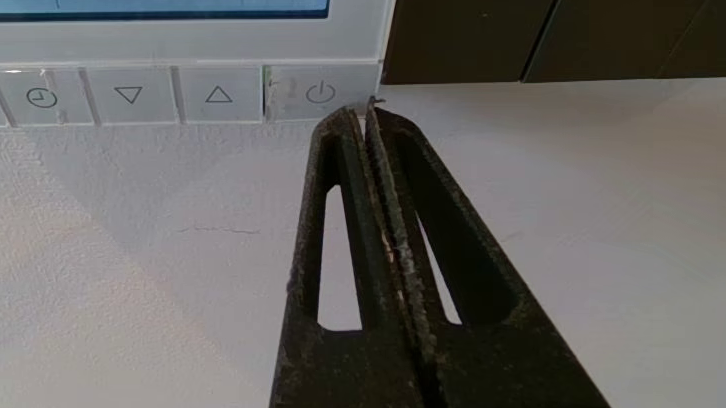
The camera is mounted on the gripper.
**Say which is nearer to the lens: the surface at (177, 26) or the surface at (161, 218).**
surface at (177, 26)

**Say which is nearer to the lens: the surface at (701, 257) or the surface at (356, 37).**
surface at (356, 37)

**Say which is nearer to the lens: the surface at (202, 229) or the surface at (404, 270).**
surface at (404, 270)

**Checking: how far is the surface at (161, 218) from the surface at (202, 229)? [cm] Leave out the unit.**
1.3

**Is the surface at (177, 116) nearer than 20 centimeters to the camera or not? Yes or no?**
Yes

